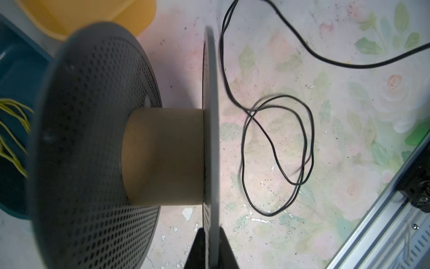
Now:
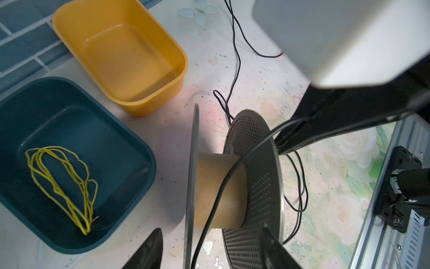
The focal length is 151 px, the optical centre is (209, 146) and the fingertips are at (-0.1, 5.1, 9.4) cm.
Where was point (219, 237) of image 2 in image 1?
[199, 205]
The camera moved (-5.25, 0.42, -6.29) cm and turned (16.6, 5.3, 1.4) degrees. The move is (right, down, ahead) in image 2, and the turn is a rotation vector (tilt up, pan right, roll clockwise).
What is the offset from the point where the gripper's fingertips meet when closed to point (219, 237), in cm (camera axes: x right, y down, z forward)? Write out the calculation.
Match in image 1: (199, 205)
Lens distortion: small
Without the rotation = (199, 205) rotated by (-16.6, -5.3, -1.4) degrees = (184, 265)
Disparity in x = 184 - 219 = -35 px
Pixels from centre = 184 - 209 = -25 px
Depth = (focal length * move right - pixels from centre * move ahead) / disparity = (151 * (-5.25) - (-25) * (-6.29)) / (-35) = (-792.75 - 157.25) / (-35) = -950 / (-35) = 27.1 cm
Right of the camera ≈ 1.9 cm
Down from the camera ≈ 15.2 cm
Offset = (right, down, depth) - fingertips = (1.9, 15.2, 27.1) - (-0.1, 5.1, 9.4) = (2.0, 10.1, 17.7) cm
Would closing now pinch that exact spot? no
